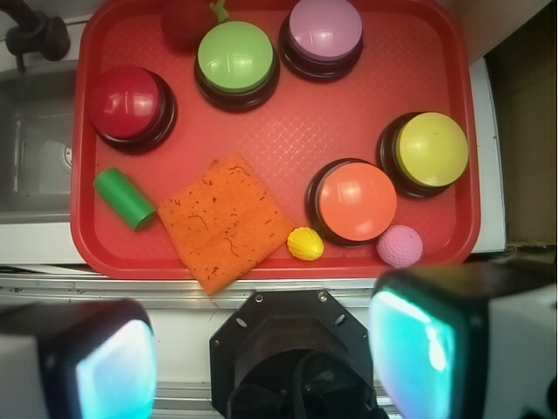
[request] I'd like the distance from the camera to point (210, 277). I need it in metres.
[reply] About 0.264 metres.
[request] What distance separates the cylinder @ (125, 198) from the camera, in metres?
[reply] Approximately 0.261 metres.
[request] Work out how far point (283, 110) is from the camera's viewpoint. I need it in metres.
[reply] The depth is 0.296 metres.
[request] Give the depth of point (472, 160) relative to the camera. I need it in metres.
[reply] Its depth is about 0.284 metres.
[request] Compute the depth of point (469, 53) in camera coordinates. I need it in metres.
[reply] 0.296 metres, roughly.
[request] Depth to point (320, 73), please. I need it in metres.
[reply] I'd estimate 0.290 metres.
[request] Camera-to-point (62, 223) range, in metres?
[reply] 0.291 metres, roughly.
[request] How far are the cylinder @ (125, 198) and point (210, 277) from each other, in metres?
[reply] It comes to 0.107 metres.
